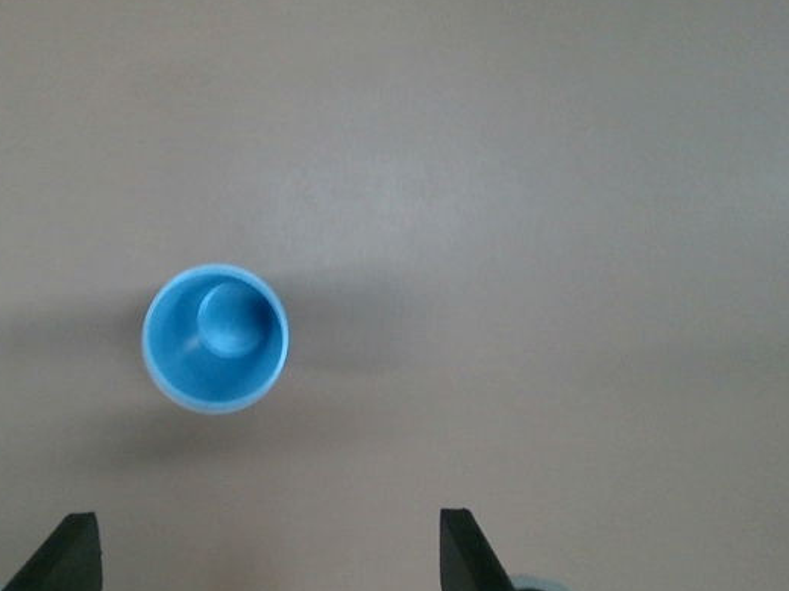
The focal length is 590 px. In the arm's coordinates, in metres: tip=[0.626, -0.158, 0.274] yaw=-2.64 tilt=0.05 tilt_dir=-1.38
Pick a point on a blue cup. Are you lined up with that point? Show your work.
Blue cup: at (216, 325)
Spot straight below the gripper: (284, 363)
Error right in the image: about -0.051 m
Error up in the image: about 0.030 m
Image right, in the arm's axes = (cos(yaw), sin(yaw)) = (cos(-2.64), sin(-2.64)) = (-0.877, -0.481)
Image up, in the arm's axes = (-sin(yaw), cos(yaw)) = (0.481, -0.877)
Move = error right * image right + error up * image up = -0.051 * (-0.877, -0.481) + 0.030 * (0.481, -0.877) = (0.059, -0.002) m
Goal = tip + move = (0.626, -0.158) + (0.059, -0.002) = (0.685, -0.160) m
Length of the move = sqrt(0.059^2 + (-0.002)^2) = 0.059 m
Lined up (within 0.02 m)? 0.059 >= 0.02, so no
